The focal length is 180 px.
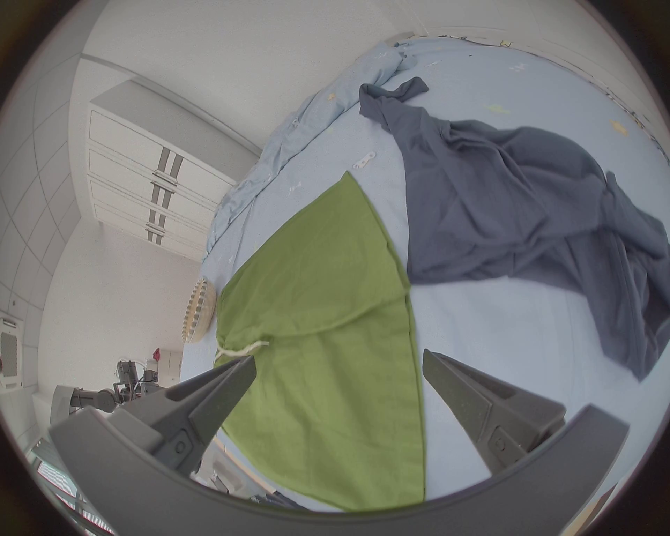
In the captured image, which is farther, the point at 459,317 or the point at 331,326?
the point at 331,326

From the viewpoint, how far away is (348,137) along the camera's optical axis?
38.2 centimetres

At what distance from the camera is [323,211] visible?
1.057 ft

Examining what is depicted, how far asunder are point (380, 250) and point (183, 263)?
2.80 meters

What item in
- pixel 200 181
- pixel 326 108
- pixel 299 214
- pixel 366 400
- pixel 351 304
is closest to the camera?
pixel 366 400

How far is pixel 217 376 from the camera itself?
62 millimetres

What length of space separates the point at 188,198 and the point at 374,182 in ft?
5.67

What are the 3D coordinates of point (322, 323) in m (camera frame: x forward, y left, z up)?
(0.232, 0.015, -0.073)

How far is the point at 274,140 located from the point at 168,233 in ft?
5.97

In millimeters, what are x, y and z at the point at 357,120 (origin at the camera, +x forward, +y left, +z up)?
(390, -60, 385)

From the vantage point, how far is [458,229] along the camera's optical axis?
133 mm

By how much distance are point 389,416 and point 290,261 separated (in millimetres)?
275

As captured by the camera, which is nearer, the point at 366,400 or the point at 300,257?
the point at 366,400

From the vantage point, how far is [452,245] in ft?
0.47

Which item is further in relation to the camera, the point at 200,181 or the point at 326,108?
the point at 200,181

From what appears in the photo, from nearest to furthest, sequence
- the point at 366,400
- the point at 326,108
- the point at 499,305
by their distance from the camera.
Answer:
the point at 499,305, the point at 366,400, the point at 326,108

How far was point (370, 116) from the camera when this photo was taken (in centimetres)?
30.8

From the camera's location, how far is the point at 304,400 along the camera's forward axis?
20.4cm

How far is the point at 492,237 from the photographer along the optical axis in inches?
4.31

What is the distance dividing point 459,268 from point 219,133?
1.93 meters

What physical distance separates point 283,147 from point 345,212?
1.706 feet

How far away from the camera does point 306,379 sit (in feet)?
0.71

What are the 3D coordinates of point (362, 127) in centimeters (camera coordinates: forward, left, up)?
(35.9, -6.7, 33.2)
